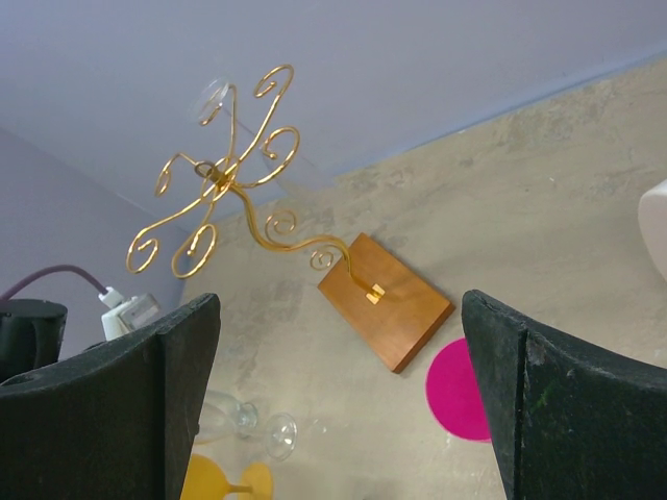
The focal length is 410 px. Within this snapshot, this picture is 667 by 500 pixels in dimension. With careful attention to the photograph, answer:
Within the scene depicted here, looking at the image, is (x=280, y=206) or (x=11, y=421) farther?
(x=280, y=206)

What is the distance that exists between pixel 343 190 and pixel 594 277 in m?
0.460

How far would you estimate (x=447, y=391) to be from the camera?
0.341 metres

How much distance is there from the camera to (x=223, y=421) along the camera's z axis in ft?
2.076

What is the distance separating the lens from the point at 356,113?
0.697 metres

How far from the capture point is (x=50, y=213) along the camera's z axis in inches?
33.15

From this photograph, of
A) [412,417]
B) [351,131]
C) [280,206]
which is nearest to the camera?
[412,417]

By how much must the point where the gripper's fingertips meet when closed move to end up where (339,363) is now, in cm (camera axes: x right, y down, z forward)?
(-0.1, 14.7, 47.1)

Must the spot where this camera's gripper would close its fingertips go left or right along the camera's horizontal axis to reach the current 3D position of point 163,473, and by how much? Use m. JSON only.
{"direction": "left", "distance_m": 0.044}

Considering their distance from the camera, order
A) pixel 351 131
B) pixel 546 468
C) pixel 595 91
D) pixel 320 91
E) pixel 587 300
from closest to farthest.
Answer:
pixel 546 468, pixel 587 300, pixel 595 91, pixel 320 91, pixel 351 131

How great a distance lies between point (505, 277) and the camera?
0.523m

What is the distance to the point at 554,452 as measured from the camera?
0.086 m

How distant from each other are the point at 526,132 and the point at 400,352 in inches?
14.54

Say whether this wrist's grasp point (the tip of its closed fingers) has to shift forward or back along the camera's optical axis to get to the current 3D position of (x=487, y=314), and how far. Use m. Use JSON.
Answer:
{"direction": "back", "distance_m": 0.025}

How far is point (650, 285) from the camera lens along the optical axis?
1.390ft

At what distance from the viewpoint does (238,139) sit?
0.777m

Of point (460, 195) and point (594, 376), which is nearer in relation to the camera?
point (594, 376)

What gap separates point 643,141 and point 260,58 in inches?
21.03

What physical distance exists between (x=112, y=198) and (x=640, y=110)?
1021mm

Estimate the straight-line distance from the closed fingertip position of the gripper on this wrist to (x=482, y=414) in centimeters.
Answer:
23.1

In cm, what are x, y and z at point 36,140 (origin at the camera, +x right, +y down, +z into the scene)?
(-61.8, -23.5, 82.2)

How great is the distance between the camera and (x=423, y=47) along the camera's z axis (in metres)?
0.582

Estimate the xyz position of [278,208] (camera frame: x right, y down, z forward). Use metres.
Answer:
(-0.135, -0.102, 0.893)

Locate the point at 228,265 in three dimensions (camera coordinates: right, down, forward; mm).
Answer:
(-250, 21, 914)

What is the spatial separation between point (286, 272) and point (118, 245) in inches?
17.46

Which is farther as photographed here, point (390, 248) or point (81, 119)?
point (81, 119)

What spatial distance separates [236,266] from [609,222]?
0.690 metres
